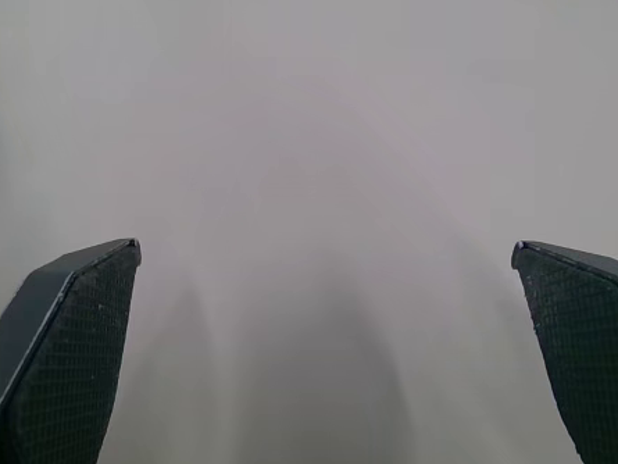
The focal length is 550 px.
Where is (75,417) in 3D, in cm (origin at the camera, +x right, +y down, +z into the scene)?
(-3.0, 2.4, 6.8)

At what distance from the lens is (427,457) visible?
114 millimetres

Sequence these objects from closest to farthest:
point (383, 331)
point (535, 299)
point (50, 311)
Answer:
point (50, 311) < point (535, 299) < point (383, 331)

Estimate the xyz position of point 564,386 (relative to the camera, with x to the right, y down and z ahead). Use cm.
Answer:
(3.9, 2.4, 8.8)

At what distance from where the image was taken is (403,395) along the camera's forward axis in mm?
124

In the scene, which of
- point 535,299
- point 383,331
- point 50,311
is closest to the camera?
point 50,311

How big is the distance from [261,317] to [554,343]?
0.066 meters

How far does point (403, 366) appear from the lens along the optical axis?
0.426ft

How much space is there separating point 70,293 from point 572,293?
0.240 feet

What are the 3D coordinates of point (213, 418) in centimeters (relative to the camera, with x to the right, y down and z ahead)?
(-2.0, 3.9, 11.2)

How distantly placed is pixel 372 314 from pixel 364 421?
0.094ft

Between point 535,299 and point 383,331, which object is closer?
point 535,299

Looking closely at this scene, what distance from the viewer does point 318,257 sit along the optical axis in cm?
14.9

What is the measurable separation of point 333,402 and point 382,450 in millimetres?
14

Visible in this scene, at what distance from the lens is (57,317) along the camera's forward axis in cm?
6.5

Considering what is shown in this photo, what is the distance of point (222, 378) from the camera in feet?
0.391

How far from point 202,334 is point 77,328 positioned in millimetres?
58

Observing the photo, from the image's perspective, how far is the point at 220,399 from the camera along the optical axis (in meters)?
0.116

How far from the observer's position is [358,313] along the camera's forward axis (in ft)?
0.455

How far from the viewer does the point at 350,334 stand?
0.134m

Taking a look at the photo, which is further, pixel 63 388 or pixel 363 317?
pixel 363 317
